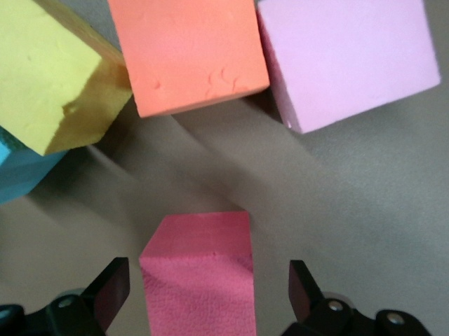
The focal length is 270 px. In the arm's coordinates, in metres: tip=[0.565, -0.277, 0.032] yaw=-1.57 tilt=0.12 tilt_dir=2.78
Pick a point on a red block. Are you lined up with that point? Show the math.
Red block: pixel (200, 273)
Spot straight below the gripper: (209, 273)
Offset right in the picture ~ -0.002 m
Offset up in the picture ~ 0.013 m
Picture right, in the arm's axes = (cos(yaw), sin(yaw)) = (cos(-1.57), sin(-1.57)) = (0.001, -1.000)
Picture up, in the arm's axes = (-sin(yaw), cos(yaw)) = (1.000, 0.001)
Move = offset right * picture right + offset up * picture up = -0.002 * (0.001, -1.000) + 0.013 * (1.000, 0.001) = (0.013, 0.002) m
New position = tip + move = (0.565, -0.277) + (0.013, 0.002) = (0.578, -0.275) m
Distance to move = sqrt(0.013**2 + 0.002**2) = 0.013 m
Lined up (within 0.02 m)? 0.013 < 0.02, so yes
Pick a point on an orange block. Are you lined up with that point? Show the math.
Orange block: pixel (189, 52)
Spot straight below the gripper: (209, 273)
Offset right in the picture ~ -0.003 m
Offset up in the picture ~ 0.121 m
Picture right, in the arm's axes = (cos(yaw), sin(yaw)) = (cos(-1.57), sin(-1.57)) = (0.001, -1.000)
Picture up, in the arm's axes = (-sin(yaw), cos(yaw)) = (1.000, 0.001)
Move = offset right * picture right + offset up * picture up = -0.003 * (0.001, -1.000) + 0.121 * (1.000, 0.001) = (0.121, 0.003) m
New position = tip + move = (0.565, -0.277) + (0.121, 0.003) = (0.686, -0.274) m
Distance to move = sqrt(0.121**2 + 0.003**2) = 0.121 m
Lined up (within 0.02 m)? 0.121 >= 0.02, so no
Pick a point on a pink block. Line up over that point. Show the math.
Pink block: pixel (346, 59)
Spot straight below the gripper: (209, 273)
Offset right in the picture ~ 0.065 m
Offset up in the picture ~ 0.116 m
Picture right, in the arm's axes = (cos(yaw), sin(yaw)) = (cos(-1.57), sin(-1.57)) = (0.001, -1.000)
Picture up, in the arm's axes = (-sin(yaw), cos(yaw)) = (1.000, 0.001)
Move = offset right * picture right + offset up * picture up = 0.065 * (0.001, -1.000) + 0.116 * (1.000, 0.001) = (0.116, -0.065) m
New position = tip + move = (0.565, -0.277) + (0.116, -0.065) = (0.681, -0.342) m
Distance to move = sqrt(0.116**2 + (-0.065)**2) = 0.133 m
Lined up before the move (within 0.02 m)? 0.133 >= 0.02, so no
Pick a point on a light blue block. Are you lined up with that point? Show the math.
Light blue block: pixel (17, 175)
Spot straight below the gripper: (209, 273)
Offset right in the picture ~ -0.113 m
Offset up in the picture ~ 0.061 m
Picture right, in the arm's axes = (cos(yaw), sin(yaw)) = (cos(-1.57), sin(-1.57)) = (0.001, -1.000)
Picture up, in the arm's axes = (-sin(yaw), cos(yaw)) = (1.000, 0.001)
Move = offset right * picture right + offset up * picture up = -0.113 * (0.001, -1.000) + 0.061 * (1.000, 0.001) = (0.061, 0.113) m
New position = tip + move = (0.565, -0.277) + (0.061, 0.113) = (0.626, -0.164) m
Distance to move = sqrt(0.061**2 + 0.113**2) = 0.128 m
Lined up (within 0.02 m)? 0.128 >= 0.02, so no
